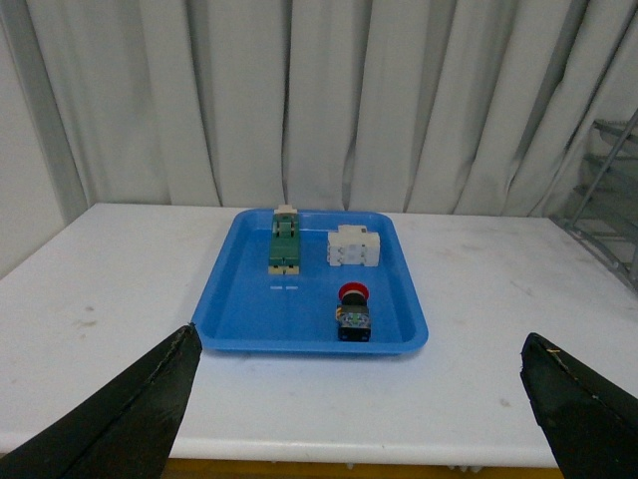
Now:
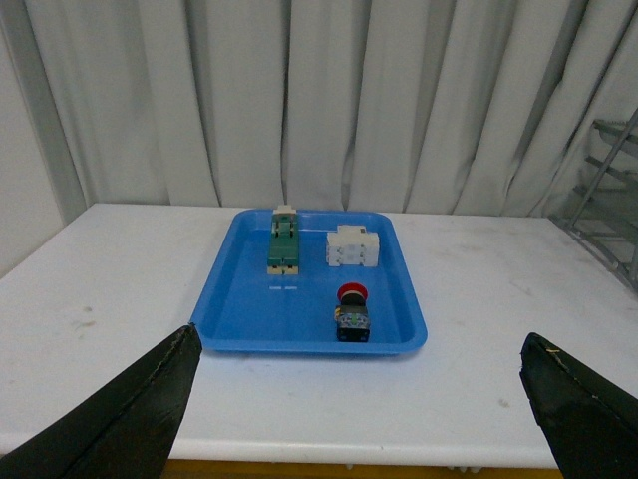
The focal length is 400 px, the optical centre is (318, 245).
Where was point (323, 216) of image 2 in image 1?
[324, 215]
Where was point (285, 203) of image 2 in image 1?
[286, 202]
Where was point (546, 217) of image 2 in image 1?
[547, 216]
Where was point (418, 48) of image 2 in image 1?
[419, 48]
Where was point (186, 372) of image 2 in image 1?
on the gripper
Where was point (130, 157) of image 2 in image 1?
[131, 156]
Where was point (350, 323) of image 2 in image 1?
[351, 323]
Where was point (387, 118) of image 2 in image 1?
[388, 118]
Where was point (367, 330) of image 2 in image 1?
[368, 330]
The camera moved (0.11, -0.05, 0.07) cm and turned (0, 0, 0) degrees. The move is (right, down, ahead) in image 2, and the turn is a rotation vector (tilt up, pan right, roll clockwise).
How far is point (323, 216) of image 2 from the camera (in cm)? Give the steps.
Same point in image 1: (324, 215)
Lens distortion: small
Corrected for the turn = (324, 215) rotated by (0, 0, 0) degrees = (324, 215)
Shift in x = 324 - 323 = 1 px, too small to triangulate
Depth by eye ~ 67.1 cm
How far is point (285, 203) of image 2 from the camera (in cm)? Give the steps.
Same point in image 1: (286, 202)
Lens distortion: small
Corrected for the turn = (286, 202) rotated by (0, 0, 0) degrees = (286, 202)
Shift in x = 286 - 285 = 1 px, too small to triangulate
Depth by eye ~ 73.7 cm
